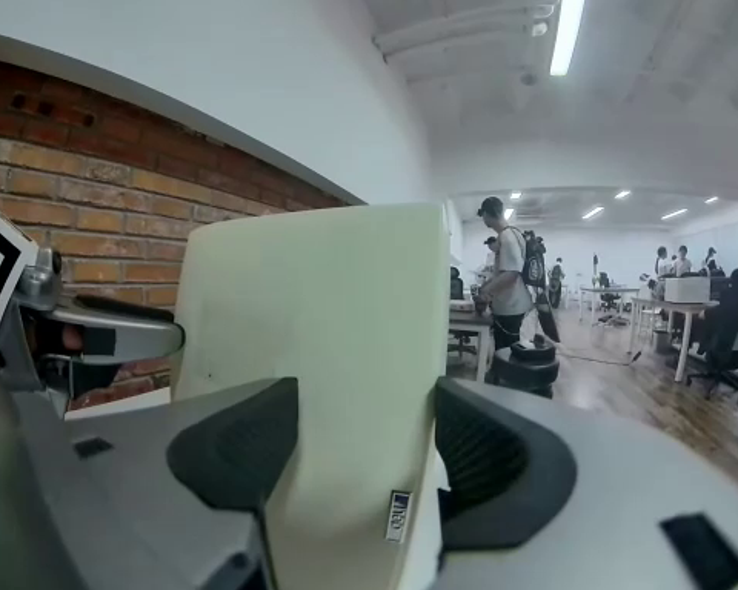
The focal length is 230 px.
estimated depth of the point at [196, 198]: 54 cm
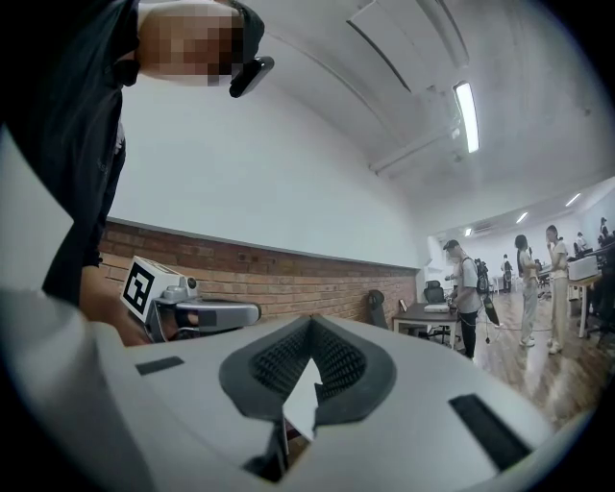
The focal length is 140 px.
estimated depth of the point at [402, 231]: 211 cm
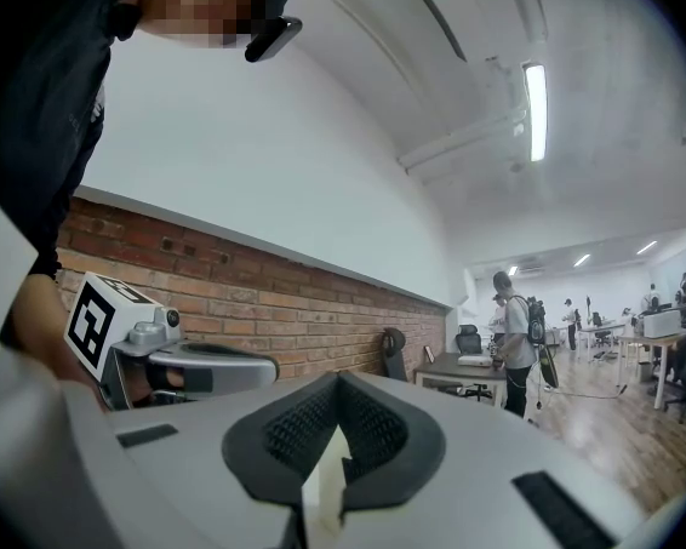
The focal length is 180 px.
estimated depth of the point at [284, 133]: 69 cm
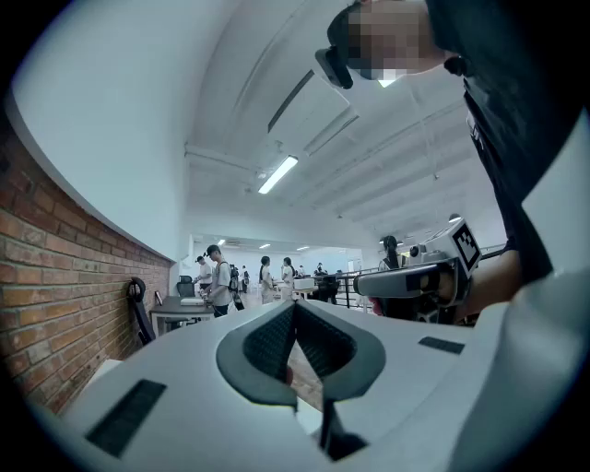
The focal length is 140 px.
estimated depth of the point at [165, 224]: 135 cm
